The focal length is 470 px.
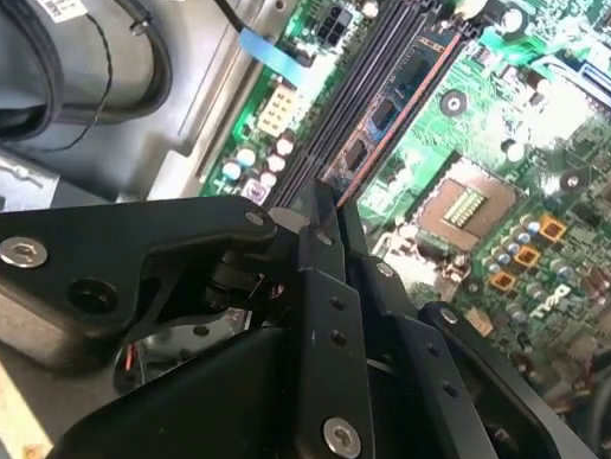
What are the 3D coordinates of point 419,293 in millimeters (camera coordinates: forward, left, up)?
(261, -64, -36)

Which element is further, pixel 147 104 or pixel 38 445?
pixel 147 104

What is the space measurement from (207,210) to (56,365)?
1.88 inches

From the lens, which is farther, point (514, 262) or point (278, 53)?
point (514, 262)

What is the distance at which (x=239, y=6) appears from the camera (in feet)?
0.647

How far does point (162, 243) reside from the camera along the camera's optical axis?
8.8 centimetres

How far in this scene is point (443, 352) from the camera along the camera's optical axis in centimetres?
9.1

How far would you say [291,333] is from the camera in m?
0.086

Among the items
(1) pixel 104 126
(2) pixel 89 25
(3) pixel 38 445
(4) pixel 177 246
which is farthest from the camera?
(1) pixel 104 126

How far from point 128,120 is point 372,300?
0.520ft

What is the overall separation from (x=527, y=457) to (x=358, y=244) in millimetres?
67

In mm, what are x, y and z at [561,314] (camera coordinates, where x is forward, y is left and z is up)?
(270, -149, -50)

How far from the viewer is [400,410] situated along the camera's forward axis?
0.265ft

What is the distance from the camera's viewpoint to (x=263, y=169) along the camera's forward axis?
0.214 m

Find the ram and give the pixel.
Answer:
(388, 113)

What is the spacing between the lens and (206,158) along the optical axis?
0.228 meters

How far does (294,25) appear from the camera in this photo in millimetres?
189

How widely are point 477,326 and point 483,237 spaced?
2.03 inches
